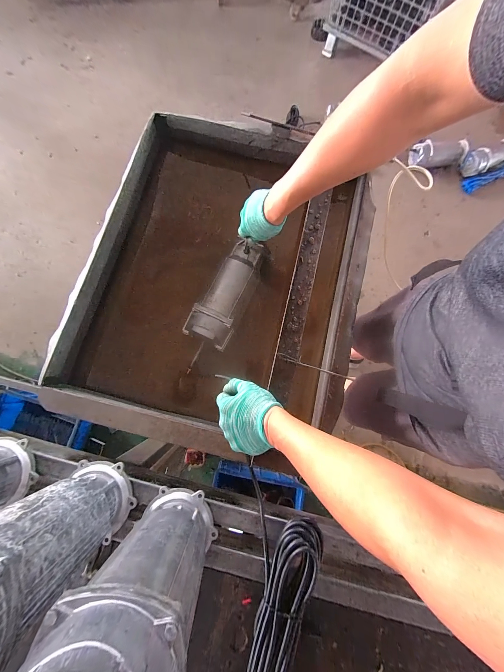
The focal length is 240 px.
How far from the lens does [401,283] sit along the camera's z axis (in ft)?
4.60

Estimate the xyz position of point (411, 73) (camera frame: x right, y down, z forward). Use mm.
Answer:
(158, -260, 236)

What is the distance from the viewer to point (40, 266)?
1414 mm

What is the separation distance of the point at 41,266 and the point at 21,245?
179 millimetres

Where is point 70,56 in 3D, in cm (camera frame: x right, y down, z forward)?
(-132.5, -203.6, 173.6)

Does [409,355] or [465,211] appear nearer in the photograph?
[409,355]

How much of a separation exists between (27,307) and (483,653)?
1.88 m

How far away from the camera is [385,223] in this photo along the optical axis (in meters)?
1.47

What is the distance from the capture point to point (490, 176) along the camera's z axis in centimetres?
151.4

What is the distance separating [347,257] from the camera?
0.55 meters

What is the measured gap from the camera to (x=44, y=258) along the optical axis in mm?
1422

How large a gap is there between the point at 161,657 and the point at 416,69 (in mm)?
571

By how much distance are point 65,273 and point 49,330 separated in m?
0.36

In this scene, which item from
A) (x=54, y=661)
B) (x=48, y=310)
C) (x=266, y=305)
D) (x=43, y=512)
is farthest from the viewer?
(x=48, y=310)

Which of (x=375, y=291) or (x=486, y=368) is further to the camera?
(x=375, y=291)

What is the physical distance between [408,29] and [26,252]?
2.71 meters

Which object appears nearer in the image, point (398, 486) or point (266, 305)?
point (398, 486)

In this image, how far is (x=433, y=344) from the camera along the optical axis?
35.1cm

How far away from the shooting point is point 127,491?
1.419 feet

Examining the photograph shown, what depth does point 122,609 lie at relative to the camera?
0.665ft

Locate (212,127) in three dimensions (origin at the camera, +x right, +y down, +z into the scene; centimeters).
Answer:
(-10.2, -53.4, 60.9)

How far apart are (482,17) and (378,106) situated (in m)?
0.09

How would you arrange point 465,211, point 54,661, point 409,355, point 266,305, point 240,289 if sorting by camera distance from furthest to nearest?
point 465,211, point 266,305, point 240,289, point 409,355, point 54,661
